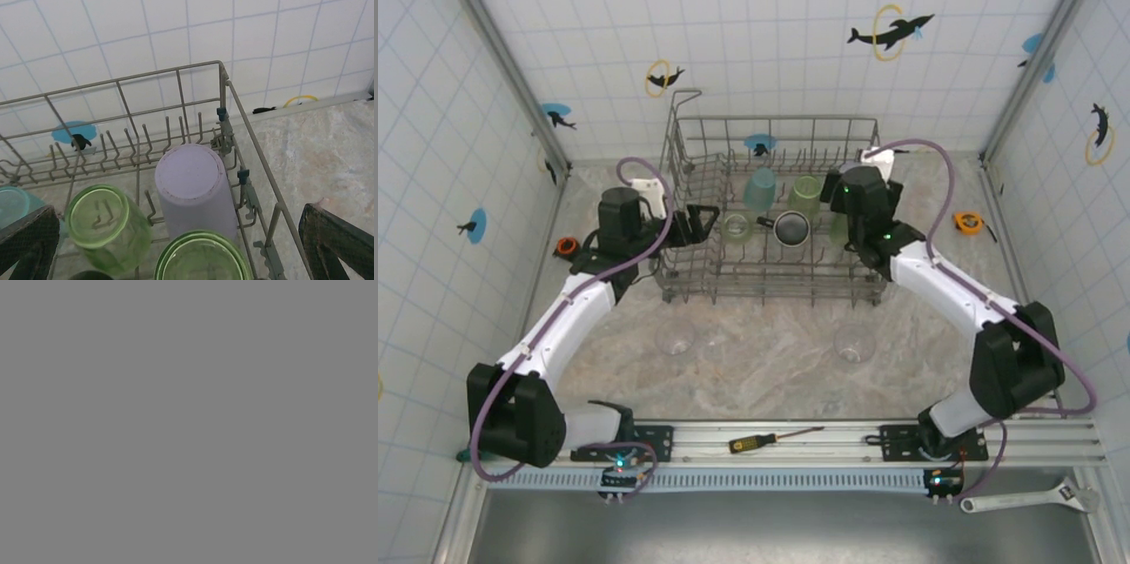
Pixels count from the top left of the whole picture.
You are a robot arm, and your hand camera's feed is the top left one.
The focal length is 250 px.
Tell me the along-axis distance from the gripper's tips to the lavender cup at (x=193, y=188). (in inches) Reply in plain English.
Only counting the approach direction, the lavender cup at (x=193, y=188) is forward of the fingertip plane by 3.5 inches.

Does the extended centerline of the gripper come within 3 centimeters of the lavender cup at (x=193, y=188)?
No

